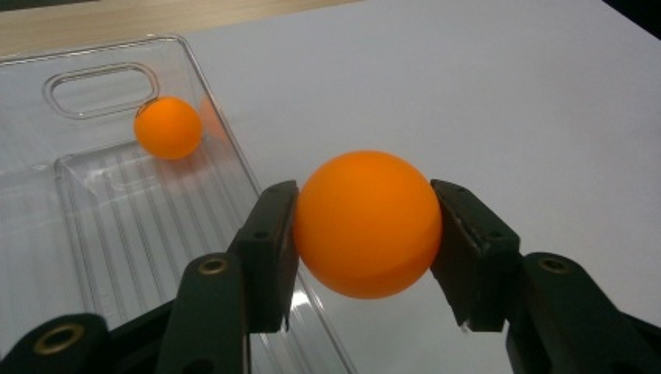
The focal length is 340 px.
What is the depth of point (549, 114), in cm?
32.9
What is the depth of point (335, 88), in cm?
29.7
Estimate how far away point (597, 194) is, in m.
0.29
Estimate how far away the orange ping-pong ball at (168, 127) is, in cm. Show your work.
Real span ≈ 3.8 cm
Edge pixels: (168, 97), (168, 158)
Span in pixels = 158 - 97 = 61 px
Depth = focal length * real span / span in pixels = 340 * 3.8 / 61 = 21.2 cm
